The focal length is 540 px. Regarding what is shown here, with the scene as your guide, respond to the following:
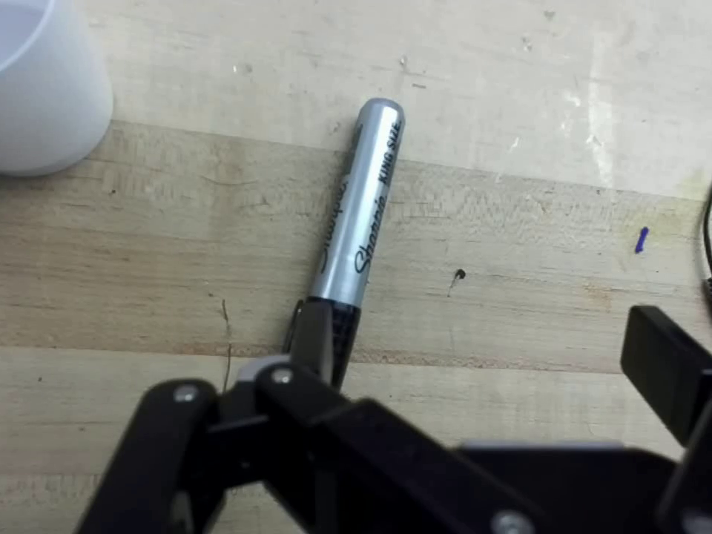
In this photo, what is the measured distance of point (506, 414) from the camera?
9.58 inches

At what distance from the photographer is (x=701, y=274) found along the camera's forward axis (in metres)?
0.273

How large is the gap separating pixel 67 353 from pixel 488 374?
0.173m

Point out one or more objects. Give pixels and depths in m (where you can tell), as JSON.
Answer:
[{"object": "purple scrap", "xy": [641, 239], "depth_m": 0.267}, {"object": "thin cable", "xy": [710, 201]}]

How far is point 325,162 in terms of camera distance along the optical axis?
240 millimetres

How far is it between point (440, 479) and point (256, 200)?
0.173 meters

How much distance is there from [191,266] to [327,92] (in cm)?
9.7

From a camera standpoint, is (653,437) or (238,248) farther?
(653,437)

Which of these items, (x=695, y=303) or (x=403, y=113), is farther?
(x=695, y=303)

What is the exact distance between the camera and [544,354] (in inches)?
9.85

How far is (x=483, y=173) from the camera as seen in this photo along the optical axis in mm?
255

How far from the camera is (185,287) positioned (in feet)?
0.727

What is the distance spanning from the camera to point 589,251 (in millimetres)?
261

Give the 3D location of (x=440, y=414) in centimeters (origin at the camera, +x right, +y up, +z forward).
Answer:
(3.7, -6.5, 23.7)

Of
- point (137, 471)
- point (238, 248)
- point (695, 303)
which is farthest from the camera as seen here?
point (695, 303)

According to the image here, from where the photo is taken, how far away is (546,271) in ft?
0.838

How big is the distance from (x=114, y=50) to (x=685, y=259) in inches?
11.17

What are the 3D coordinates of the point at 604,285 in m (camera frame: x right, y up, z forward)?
(0.121, -0.009, 0.261)
